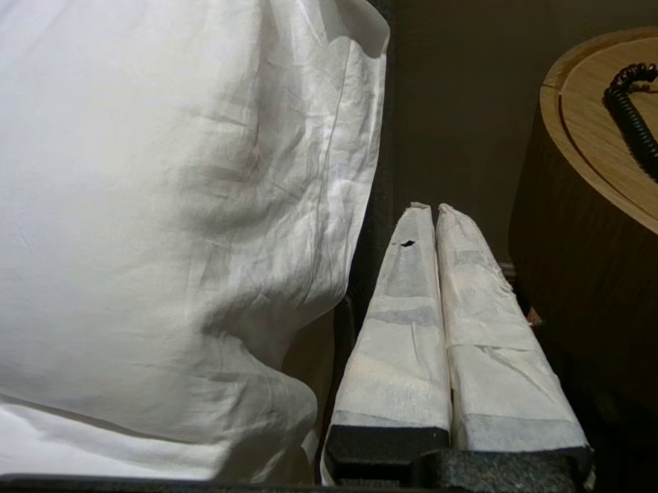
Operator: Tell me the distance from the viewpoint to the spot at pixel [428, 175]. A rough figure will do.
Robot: I'd estimate 81 centimeters.
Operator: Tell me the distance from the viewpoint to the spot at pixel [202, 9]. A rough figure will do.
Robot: I'd estimate 30 centimeters.
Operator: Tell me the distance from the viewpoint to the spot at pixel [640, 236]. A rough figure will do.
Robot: I'd estimate 28 centimeters.
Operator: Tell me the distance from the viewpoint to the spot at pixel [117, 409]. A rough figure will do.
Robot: I'd estimate 23 centimeters.
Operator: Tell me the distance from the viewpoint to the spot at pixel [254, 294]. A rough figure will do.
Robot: I'd estimate 26 centimeters.
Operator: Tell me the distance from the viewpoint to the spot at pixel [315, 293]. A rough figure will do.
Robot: I'd estimate 31 centimeters.
